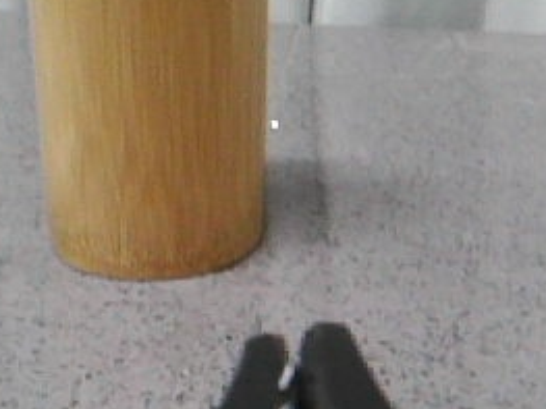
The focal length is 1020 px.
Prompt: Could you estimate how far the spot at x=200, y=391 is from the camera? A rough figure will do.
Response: 298 millimeters

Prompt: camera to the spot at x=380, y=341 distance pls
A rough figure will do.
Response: 323 millimeters

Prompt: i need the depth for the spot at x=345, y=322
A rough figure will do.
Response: 333 millimeters

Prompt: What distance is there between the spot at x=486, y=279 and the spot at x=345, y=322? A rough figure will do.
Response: 60 millimeters

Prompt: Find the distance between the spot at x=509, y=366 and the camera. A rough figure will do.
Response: 312 millimeters

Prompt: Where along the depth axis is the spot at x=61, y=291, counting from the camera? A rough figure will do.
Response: 347 millimeters

